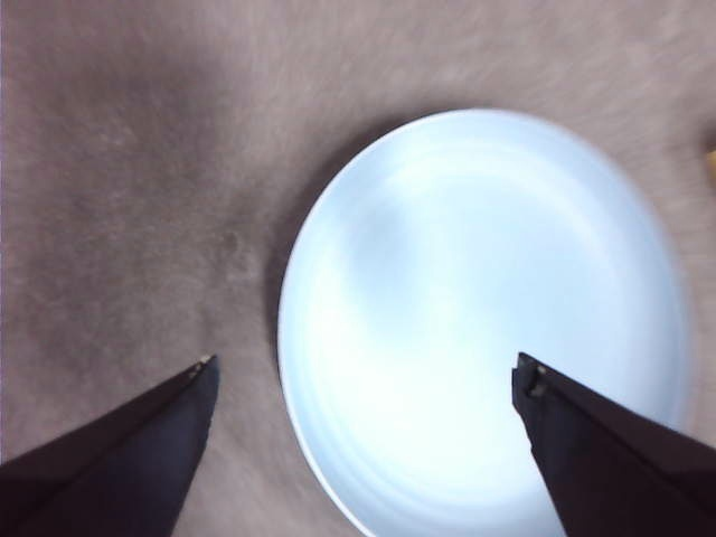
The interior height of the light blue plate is 0.020 m.
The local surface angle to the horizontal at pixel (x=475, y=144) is 41°.
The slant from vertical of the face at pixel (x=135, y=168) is 90°.
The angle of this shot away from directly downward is 18°.
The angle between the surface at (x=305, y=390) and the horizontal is 46°.
